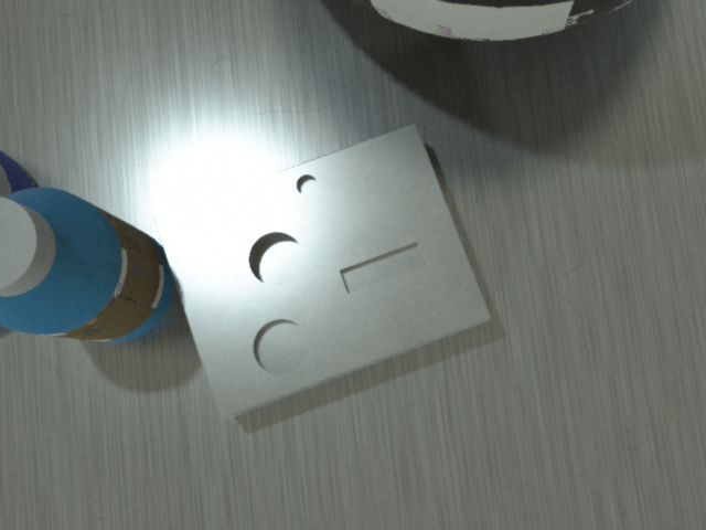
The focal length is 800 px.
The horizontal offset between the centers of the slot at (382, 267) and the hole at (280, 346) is 52 mm.
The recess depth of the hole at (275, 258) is 11 mm.
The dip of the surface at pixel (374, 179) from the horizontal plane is 0 degrees.
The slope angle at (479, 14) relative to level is 81 degrees.
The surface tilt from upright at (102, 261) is 31 degrees.
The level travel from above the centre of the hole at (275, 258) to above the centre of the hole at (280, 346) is 36 mm.
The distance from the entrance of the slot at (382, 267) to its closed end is 4 mm.
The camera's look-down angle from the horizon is 80 degrees.
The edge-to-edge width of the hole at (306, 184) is 9 mm.
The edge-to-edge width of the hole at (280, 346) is 22 mm.
